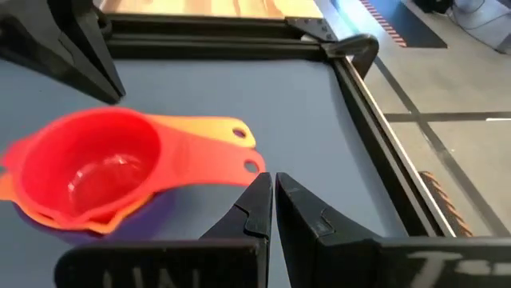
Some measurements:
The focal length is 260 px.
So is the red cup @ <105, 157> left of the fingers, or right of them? left
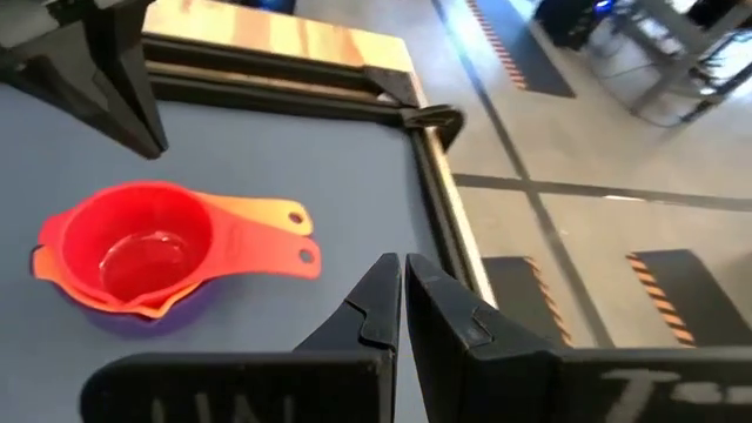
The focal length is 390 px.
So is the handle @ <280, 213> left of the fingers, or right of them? left
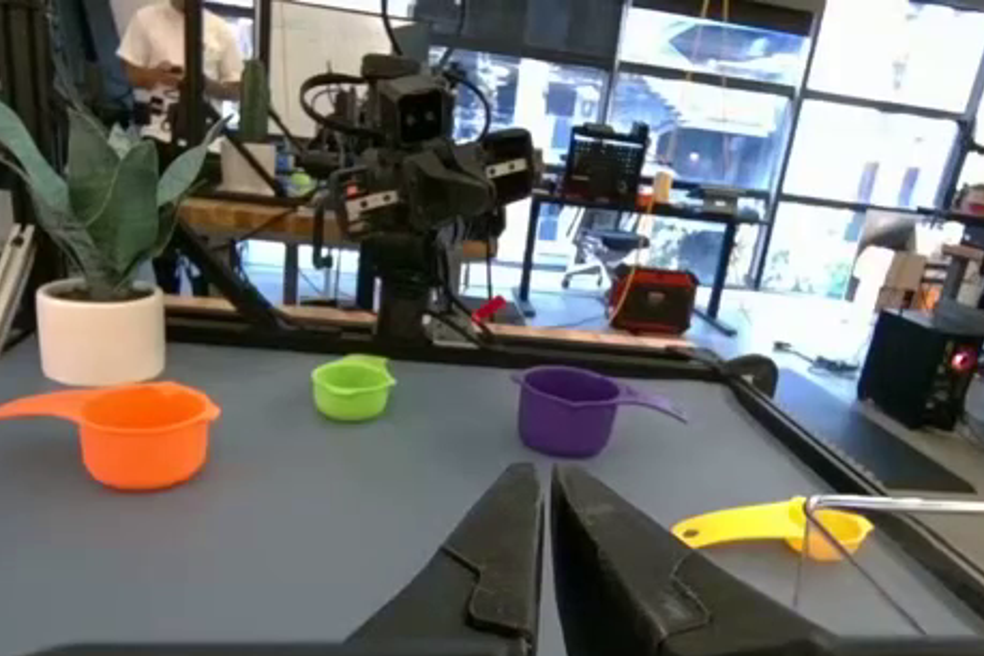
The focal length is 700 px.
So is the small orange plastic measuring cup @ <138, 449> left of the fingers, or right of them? left
